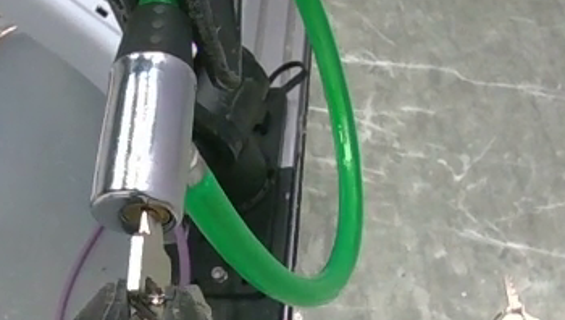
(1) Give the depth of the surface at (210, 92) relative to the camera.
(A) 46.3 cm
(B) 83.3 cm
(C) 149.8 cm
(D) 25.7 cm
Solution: A
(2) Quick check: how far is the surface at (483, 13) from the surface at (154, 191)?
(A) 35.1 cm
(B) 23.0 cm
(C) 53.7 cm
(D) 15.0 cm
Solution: C
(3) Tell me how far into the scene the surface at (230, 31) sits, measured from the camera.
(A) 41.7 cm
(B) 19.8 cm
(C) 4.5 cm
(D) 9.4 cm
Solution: B
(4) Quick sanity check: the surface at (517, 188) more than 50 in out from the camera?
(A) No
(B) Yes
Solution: A
